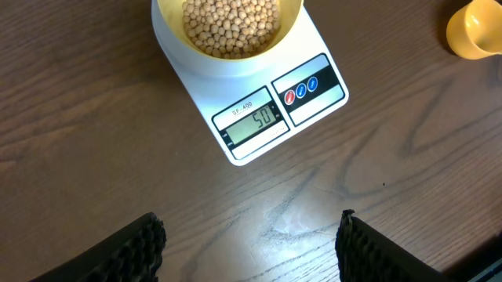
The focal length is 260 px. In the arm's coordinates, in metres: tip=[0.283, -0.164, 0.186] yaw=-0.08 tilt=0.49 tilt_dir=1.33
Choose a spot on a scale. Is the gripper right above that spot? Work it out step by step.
Scale: pixel (259, 126)
Spot straight below the gripper: (237, 175)
Gap right in the image ≈ 0.023 m
Gap up in the image ≈ 0.054 m
Image right, in the arm's axes = (cos(yaw), sin(yaw)) = (cos(-0.08), sin(-0.08)) = (0.997, -0.080)
Image up, in the arm's axes = (-sin(yaw), cos(yaw)) = (0.080, 0.997)
Move = gap right × image right + gap up × image up = 0.023 × (0.997, -0.080) + 0.054 × (0.080, 0.997) = (0.027, 0.052) m
Goal = tip + move = (0.283, -0.164) + (0.027, 0.052) = (0.310, -0.112) m
Distance to move = √(0.027² + 0.052²) = 0.059 m
Lined up (within 0.02 m)? 0.059 ≥ 0.02, so no
